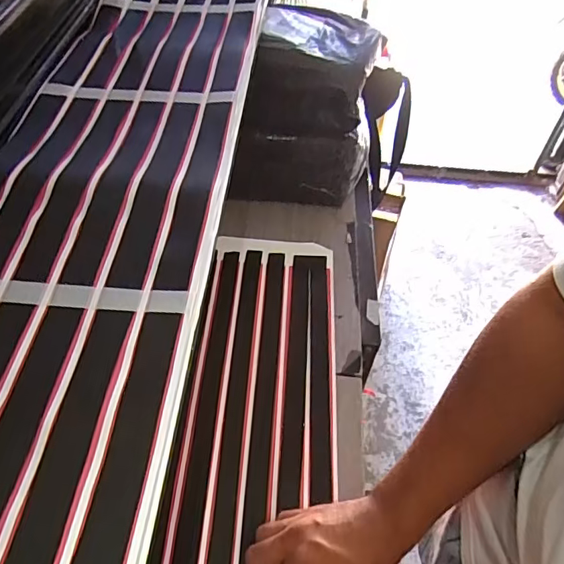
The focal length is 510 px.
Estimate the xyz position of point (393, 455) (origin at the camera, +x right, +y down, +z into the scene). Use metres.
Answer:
(0.312, 0.483, 1.429)

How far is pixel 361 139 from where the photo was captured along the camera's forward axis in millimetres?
835

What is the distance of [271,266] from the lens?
78.6 cm

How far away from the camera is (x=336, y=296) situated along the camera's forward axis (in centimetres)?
75.4

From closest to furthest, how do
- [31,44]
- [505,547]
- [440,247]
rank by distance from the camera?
[505,547] < [31,44] < [440,247]

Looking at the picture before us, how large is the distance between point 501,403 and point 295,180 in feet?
1.698

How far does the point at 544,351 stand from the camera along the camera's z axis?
0.386 meters

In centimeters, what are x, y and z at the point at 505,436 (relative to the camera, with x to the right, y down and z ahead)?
(17.8, 12.3, 40.9)

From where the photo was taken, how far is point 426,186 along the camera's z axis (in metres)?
2.032

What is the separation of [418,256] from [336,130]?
3.939ft

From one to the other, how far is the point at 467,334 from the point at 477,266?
0.339 m

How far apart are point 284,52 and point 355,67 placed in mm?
99

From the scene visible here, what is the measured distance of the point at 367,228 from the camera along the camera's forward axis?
0.862 m

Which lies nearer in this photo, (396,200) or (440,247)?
(396,200)

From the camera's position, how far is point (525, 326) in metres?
0.384

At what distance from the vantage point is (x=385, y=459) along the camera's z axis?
4.660 feet

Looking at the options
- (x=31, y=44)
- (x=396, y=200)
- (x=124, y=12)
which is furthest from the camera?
(x=396, y=200)

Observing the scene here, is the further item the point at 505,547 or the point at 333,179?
the point at 333,179

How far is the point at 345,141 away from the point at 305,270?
204mm

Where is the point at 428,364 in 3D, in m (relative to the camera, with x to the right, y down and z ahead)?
(0.462, 0.259, 1.607)

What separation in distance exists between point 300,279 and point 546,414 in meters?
0.427

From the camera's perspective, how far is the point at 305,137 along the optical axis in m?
0.761

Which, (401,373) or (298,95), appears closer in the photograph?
(298,95)
